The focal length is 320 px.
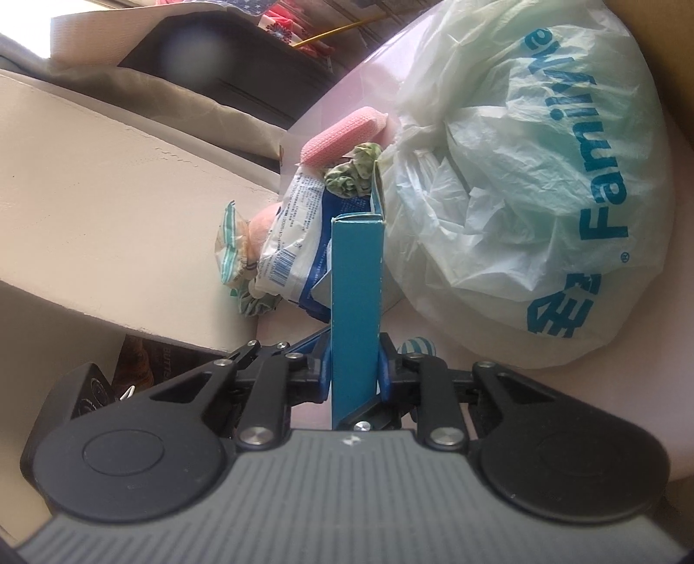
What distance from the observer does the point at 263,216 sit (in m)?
0.36

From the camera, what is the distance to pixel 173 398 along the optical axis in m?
0.07

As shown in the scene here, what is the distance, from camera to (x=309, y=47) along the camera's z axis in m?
1.23

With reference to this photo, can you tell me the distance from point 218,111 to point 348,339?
53.4 cm

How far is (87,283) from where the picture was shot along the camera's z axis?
320 millimetres

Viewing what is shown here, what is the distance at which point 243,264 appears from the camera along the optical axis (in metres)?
0.36

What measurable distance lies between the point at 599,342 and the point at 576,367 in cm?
2.4

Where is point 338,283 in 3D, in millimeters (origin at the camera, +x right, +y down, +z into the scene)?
(-4, 6, 109)

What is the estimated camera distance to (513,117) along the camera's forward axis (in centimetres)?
11.3

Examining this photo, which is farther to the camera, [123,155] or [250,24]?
[250,24]

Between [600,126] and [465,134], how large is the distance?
66 millimetres

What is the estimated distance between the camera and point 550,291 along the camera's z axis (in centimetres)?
11.1

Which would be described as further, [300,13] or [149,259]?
[300,13]

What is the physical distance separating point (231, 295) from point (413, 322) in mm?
301

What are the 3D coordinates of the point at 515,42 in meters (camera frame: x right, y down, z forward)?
(0.080, -0.110, 0.116)

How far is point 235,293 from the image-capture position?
1.464 ft

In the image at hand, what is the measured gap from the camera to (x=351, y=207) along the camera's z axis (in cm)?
30.7

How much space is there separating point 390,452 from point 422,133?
0.517ft

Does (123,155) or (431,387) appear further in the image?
(123,155)

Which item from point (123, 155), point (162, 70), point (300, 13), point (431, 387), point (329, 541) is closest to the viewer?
point (329, 541)

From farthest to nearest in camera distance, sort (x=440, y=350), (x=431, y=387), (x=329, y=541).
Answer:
(x=440, y=350) → (x=431, y=387) → (x=329, y=541)

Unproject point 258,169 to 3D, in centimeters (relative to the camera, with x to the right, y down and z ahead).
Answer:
(-16.7, -17.4, 55.2)

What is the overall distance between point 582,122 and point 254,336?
0.48 m
